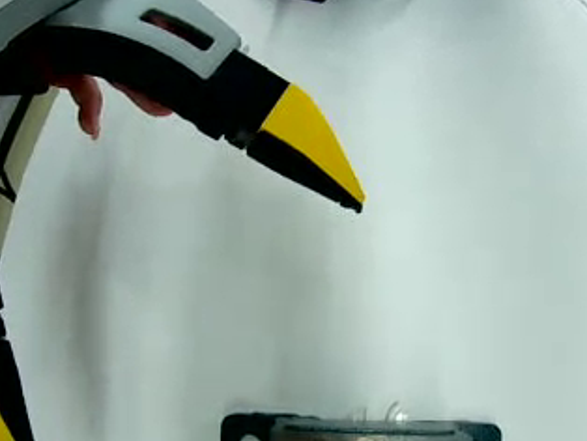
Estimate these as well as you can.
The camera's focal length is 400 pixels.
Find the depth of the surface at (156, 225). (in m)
Around 0.221 m.
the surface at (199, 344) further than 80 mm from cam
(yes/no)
yes
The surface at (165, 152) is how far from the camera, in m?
I'd estimate 0.243 m.
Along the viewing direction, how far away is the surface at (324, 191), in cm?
Estimated at 14.1 cm.
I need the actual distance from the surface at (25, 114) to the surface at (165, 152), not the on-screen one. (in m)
Roughly 1.672 m in a straight line.
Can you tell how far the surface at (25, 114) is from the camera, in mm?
1423 mm from the camera.
